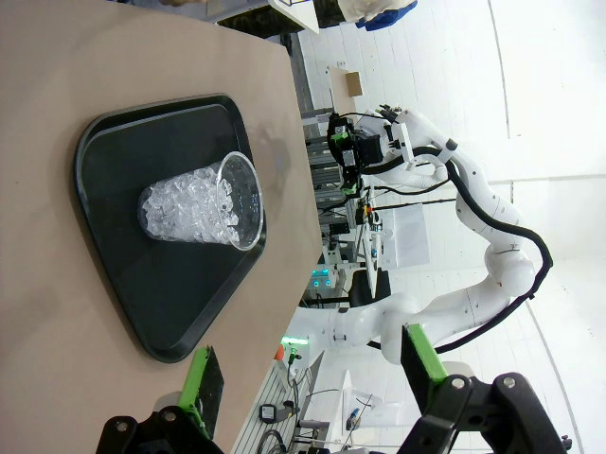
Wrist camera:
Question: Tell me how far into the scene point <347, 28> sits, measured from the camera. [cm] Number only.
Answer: 357.6

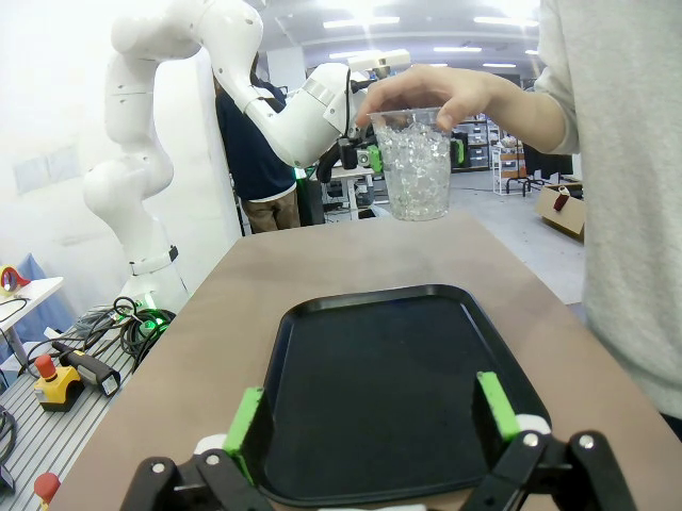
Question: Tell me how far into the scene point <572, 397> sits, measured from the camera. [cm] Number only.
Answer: 29.1

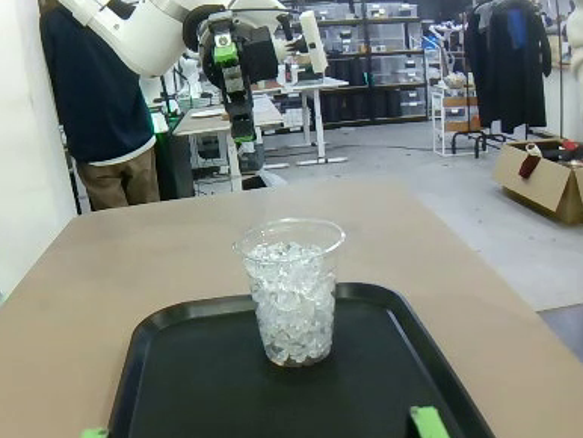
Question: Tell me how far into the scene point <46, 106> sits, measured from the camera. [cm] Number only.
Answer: 183.2

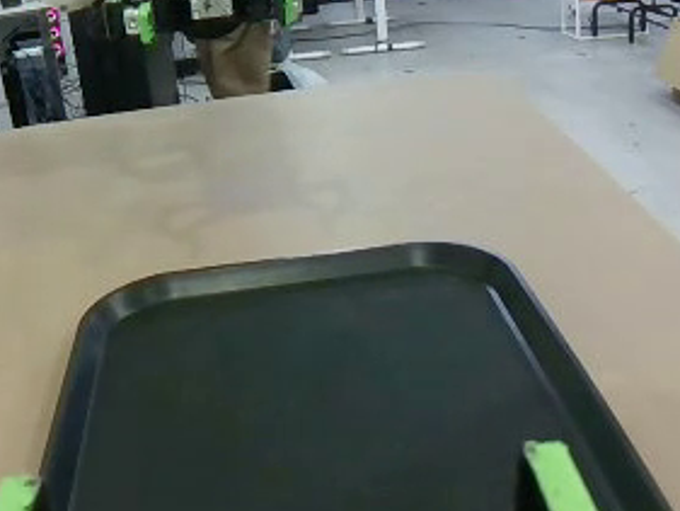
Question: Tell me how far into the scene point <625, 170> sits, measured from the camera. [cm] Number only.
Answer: 294.8

